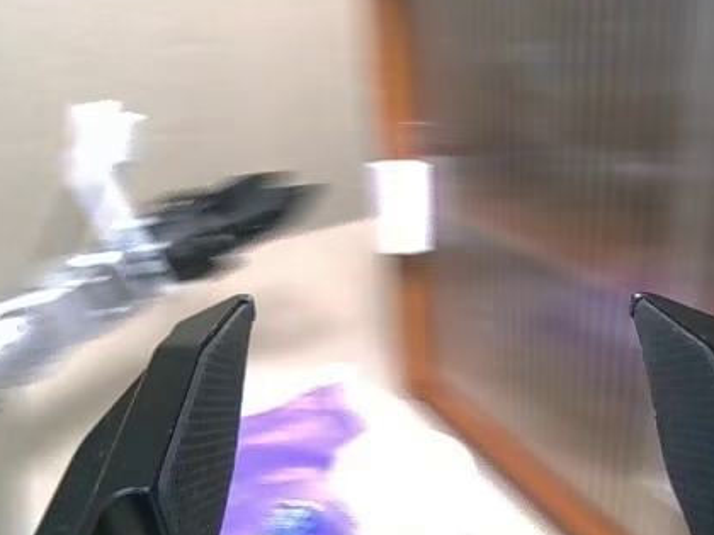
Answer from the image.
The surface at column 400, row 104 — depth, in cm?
about 37.5 cm
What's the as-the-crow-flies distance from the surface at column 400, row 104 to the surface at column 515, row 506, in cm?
about 23.6 cm
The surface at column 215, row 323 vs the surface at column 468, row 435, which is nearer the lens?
the surface at column 215, row 323
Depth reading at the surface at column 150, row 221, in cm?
about 41.1 cm
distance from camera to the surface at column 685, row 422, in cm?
about 8.9 cm
